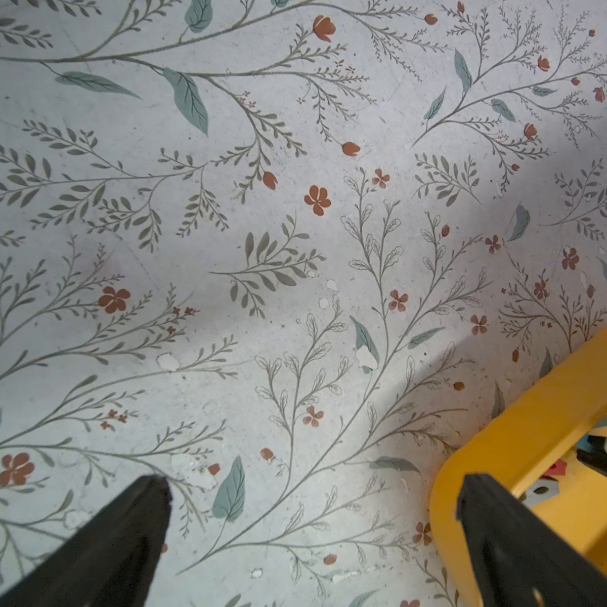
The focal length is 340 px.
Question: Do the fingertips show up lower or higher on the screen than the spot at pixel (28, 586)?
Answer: The fingertips are higher in the picture.

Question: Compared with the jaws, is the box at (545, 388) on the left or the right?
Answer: I'm going with right.

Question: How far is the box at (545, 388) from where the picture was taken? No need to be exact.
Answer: Estimated at 235 mm.

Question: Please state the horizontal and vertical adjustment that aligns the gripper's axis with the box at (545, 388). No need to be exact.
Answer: Go 148 mm right and 69 mm down.

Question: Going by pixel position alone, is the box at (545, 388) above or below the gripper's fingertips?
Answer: In the camera image, the box at (545, 388) is above the gripper's fingertips.

